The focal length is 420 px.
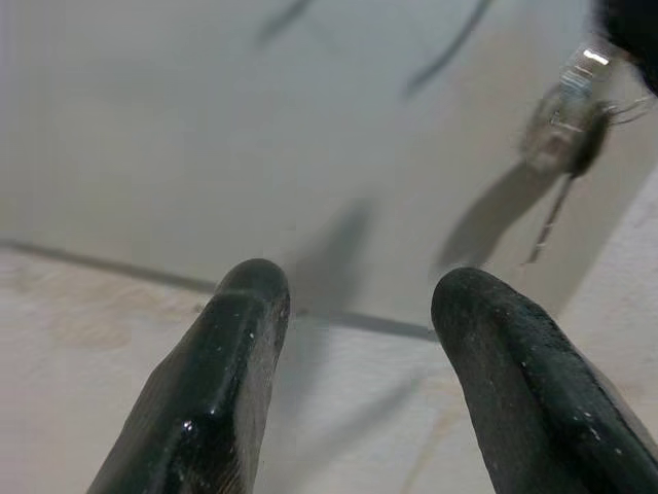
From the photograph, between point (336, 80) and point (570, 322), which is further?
point (570, 322)

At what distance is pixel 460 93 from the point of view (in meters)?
0.190

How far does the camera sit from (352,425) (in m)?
0.279

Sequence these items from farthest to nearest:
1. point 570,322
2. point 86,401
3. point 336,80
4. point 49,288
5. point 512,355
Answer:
point 570,322, point 86,401, point 49,288, point 336,80, point 512,355

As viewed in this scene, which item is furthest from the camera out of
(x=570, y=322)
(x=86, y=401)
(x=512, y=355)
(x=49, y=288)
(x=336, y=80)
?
(x=570, y=322)

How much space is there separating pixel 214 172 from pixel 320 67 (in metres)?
0.065

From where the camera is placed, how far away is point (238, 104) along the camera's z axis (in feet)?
0.583

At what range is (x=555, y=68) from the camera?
0.632 feet

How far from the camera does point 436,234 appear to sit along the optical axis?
22.1 cm

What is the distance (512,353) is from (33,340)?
0.236 metres

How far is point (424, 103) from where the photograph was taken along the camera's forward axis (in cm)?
19.0

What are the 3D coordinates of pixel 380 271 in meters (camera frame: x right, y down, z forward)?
(0.025, 0.014, 0.226)

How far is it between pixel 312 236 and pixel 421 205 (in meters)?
0.057

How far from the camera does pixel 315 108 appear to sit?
0.602ft

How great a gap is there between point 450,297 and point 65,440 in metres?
0.258

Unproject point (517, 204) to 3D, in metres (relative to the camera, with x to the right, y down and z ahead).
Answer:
(0.097, -0.022, 0.220)

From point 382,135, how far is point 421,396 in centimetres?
17.7

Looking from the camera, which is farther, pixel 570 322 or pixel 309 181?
pixel 570 322

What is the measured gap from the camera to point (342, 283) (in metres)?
0.226

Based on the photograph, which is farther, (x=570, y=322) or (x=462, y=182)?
(x=570, y=322)

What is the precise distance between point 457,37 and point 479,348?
15.1cm

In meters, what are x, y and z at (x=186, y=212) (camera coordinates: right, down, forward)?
(-0.069, -0.015, 0.195)

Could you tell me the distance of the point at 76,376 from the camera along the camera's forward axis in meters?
0.226
